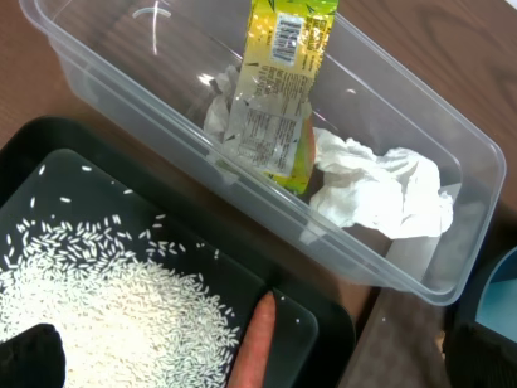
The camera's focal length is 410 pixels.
Which way do you tap the white tissue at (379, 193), left or right in this view, to open the gap between it and the orange carrot? Return JSON. Answer: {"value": "right"}
Swiping the white tissue away from the gripper: left or right, from the camera's view? Return JSON. Answer: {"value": "right"}
